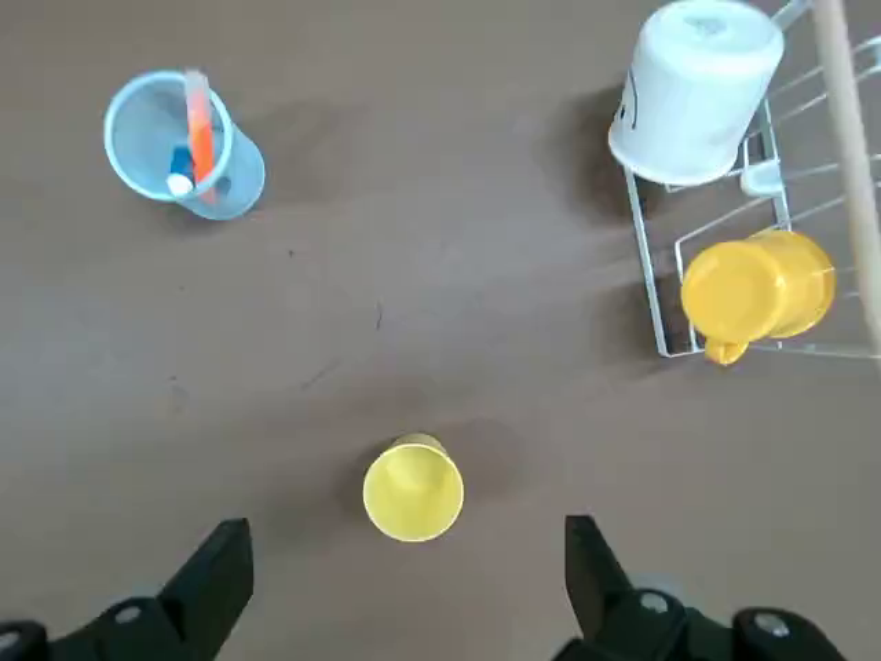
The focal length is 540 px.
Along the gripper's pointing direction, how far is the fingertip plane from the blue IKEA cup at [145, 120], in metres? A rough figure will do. 0.27 m
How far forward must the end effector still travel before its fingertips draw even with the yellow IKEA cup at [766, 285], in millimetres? 172 mm
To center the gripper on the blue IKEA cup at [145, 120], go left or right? left
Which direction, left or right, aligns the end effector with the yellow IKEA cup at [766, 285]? right
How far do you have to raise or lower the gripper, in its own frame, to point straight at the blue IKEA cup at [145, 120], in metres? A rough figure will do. up by 0.19 m
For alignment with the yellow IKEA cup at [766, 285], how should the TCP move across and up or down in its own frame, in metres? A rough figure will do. right by 0.20 m; up by 0.06 m
